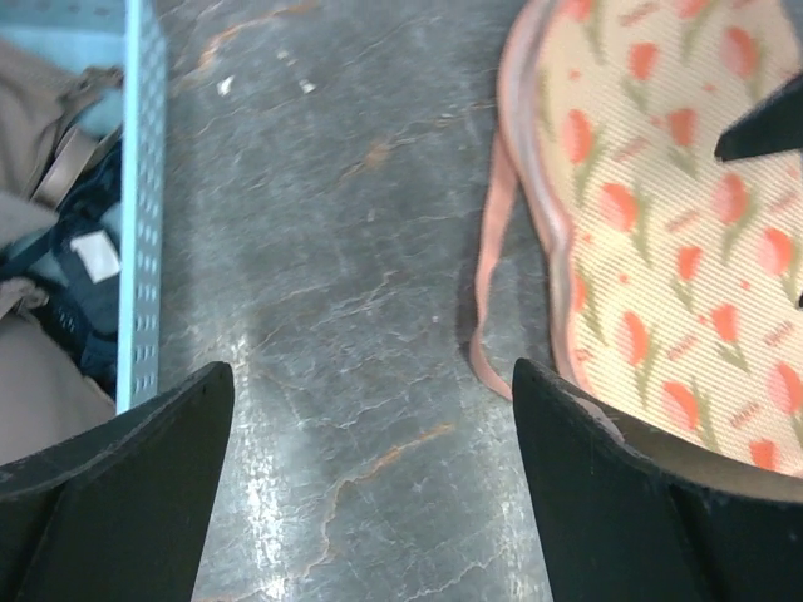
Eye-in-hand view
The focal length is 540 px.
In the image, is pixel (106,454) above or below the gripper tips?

below

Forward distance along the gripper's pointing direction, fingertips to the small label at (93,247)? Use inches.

4.8 in

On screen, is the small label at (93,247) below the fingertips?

no

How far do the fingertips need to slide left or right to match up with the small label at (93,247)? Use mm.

left by 146 mm

